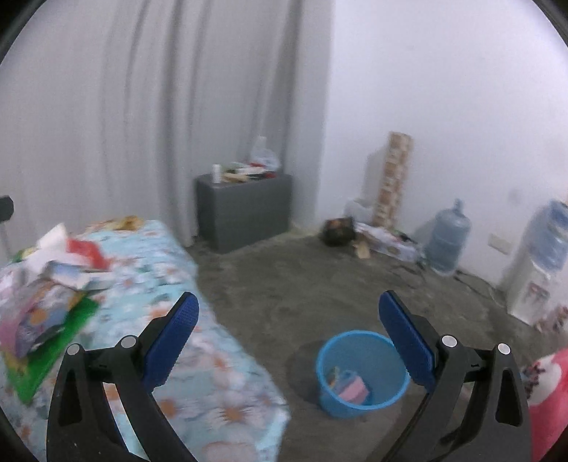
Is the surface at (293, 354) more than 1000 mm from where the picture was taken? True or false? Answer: False.
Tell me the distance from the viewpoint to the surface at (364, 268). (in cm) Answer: Around 124.6 cm.
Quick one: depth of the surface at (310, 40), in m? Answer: Around 1.146 m.
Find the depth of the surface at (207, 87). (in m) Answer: Around 1.103 m.
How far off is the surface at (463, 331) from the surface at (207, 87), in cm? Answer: Around 191.2 cm.
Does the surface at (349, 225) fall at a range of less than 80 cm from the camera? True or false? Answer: False.
